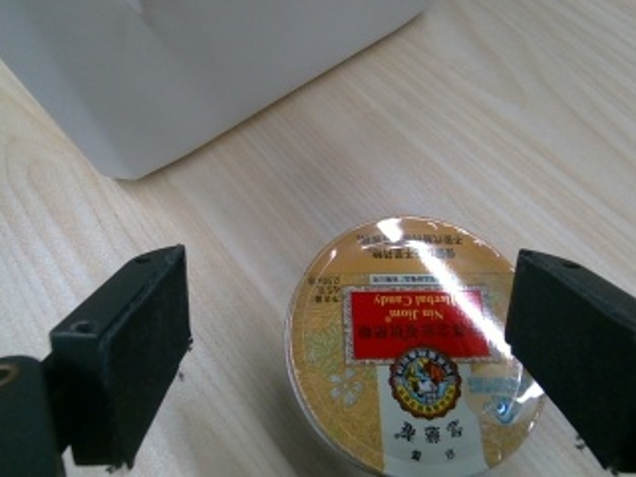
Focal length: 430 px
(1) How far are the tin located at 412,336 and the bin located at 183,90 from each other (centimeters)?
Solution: They're about 9.9 cm apart.
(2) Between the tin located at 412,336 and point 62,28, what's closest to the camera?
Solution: That's point 62,28.
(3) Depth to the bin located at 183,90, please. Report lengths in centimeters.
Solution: Depth: 13.1 cm.
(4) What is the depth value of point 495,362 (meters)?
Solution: Close to 0.112 m.
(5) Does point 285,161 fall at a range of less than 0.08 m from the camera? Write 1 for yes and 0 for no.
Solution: 0
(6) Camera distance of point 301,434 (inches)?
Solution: Approximately 5.0 in.
